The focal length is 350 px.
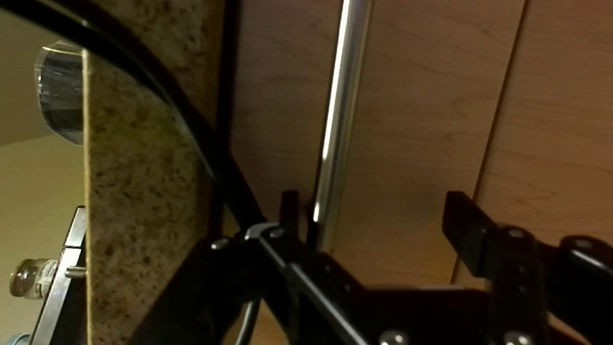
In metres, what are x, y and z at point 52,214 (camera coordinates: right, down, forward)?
(-1.688, 0.275, 2.315)

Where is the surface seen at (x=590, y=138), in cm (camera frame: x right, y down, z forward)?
(13.5, -1.7, 16.9)

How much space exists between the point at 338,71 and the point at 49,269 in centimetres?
94.0

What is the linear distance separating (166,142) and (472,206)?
122 mm

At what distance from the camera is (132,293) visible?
140 millimetres

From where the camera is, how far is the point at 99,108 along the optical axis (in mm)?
121

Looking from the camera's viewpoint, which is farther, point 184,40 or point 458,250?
point 458,250

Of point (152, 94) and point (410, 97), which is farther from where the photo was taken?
point (410, 97)

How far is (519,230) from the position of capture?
12.4cm

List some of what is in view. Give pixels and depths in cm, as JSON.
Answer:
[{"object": "handle", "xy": [339, 115], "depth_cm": 13.0}]

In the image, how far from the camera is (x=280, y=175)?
16.3cm

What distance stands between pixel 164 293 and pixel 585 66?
19.5 cm

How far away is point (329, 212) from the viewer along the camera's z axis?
0.14 meters

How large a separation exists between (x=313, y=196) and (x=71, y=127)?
0.52 meters

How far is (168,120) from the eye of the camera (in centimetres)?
12.4

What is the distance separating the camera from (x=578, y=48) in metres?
0.16

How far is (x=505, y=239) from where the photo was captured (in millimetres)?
116

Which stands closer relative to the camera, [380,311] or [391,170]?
[380,311]
